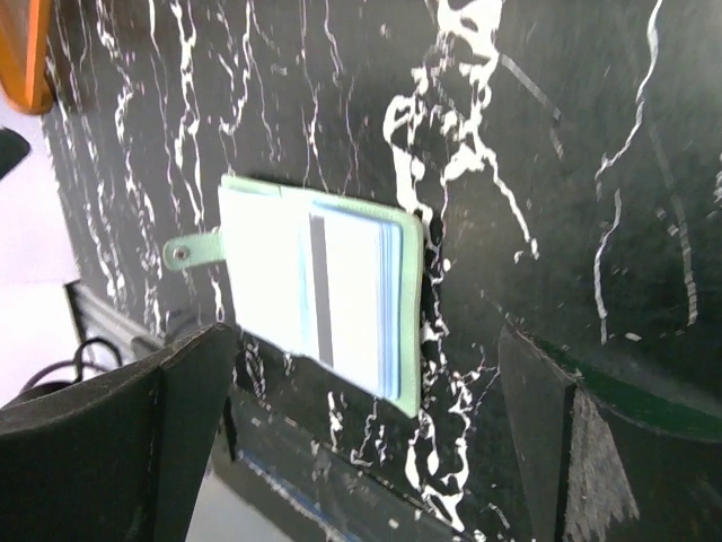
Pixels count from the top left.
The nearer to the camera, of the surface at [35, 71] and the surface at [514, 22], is the surface at [514, 22].
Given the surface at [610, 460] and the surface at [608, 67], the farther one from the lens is the surface at [608, 67].
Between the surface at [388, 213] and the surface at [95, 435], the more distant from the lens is the surface at [388, 213].
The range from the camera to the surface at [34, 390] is 43.4 cm.
